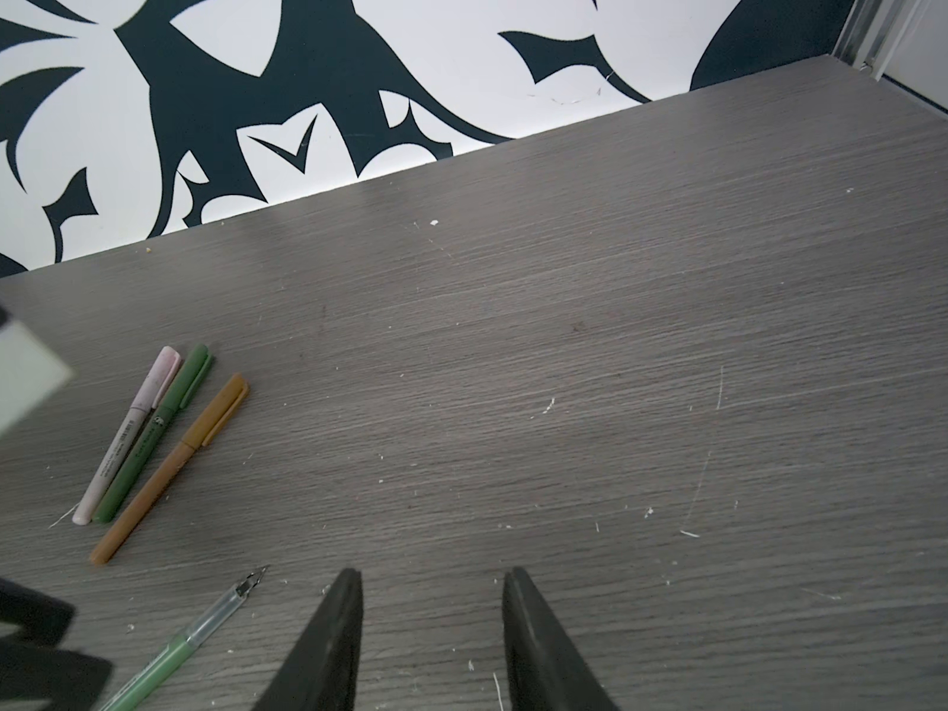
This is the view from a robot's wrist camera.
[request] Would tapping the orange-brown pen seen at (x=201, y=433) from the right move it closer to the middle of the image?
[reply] No
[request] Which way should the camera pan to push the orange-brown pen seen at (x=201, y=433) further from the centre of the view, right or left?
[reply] Right
